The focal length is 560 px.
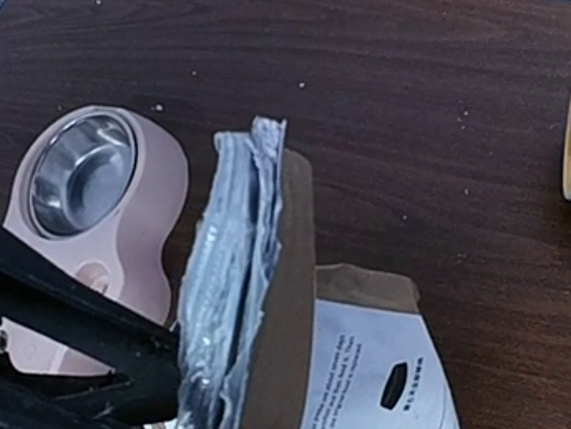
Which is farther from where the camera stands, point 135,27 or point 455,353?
point 135,27

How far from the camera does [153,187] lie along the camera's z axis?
434mm

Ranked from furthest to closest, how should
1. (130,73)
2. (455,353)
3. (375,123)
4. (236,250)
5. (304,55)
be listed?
(130,73) > (304,55) > (375,123) > (455,353) > (236,250)

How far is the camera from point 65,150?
47.9 centimetres

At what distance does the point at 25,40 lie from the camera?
636mm

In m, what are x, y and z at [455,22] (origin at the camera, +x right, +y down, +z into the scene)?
(0.155, -0.168, 0.470)

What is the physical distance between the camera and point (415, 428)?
0.195 meters

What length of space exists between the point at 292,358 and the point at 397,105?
0.369 metres

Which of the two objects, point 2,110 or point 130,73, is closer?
point 130,73

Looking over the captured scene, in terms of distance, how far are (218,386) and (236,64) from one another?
0.454 metres

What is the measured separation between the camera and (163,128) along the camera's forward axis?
505 millimetres

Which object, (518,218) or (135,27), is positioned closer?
(518,218)

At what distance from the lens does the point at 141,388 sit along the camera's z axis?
0.109 m

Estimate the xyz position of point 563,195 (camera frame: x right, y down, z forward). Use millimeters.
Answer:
(205, -13, 381)

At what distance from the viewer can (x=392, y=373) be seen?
188 millimetres

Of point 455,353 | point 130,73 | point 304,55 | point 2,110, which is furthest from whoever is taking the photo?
point 2,110

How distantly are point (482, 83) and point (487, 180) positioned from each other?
0.089m

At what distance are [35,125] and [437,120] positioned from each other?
409 millimetres

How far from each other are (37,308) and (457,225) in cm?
33.4

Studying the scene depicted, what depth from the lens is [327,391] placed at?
6.97 inches

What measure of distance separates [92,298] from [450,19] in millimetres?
452

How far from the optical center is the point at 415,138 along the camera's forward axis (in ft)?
1.419

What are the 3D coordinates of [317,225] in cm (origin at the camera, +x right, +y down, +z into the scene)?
(2.4, 0.8, 42.4)
